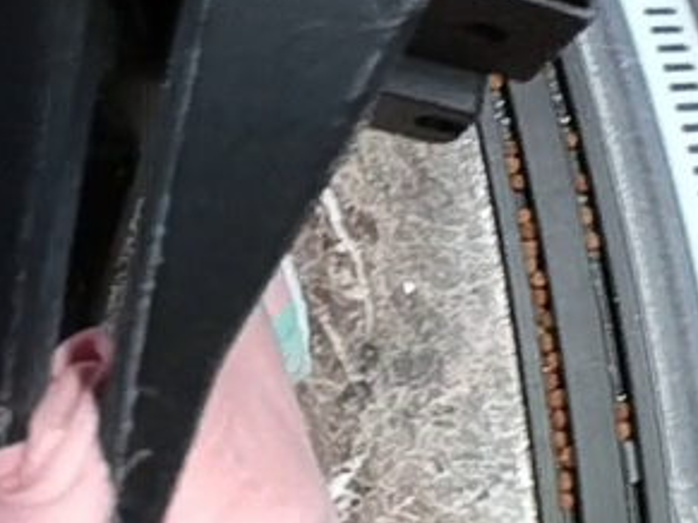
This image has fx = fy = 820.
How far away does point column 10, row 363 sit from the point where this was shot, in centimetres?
7.9
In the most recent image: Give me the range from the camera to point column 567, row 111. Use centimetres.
37.9
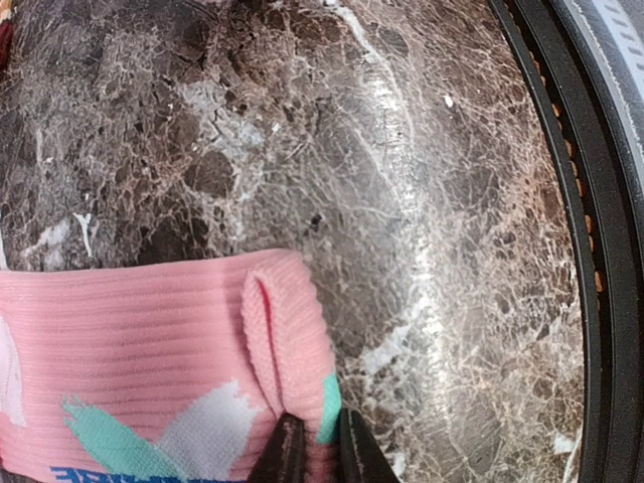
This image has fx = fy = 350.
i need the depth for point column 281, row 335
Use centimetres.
8.8
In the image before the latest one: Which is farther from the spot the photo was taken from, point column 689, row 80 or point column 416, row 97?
point column 689, row 80
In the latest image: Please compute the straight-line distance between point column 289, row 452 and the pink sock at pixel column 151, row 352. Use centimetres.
5.1
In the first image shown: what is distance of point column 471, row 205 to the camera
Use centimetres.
36.1
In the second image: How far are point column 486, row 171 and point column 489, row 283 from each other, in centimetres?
3.9
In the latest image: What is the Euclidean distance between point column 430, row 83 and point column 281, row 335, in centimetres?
10.2
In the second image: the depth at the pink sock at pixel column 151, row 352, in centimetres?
9.2
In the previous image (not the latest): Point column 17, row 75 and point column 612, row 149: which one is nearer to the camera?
point column 17, row 75
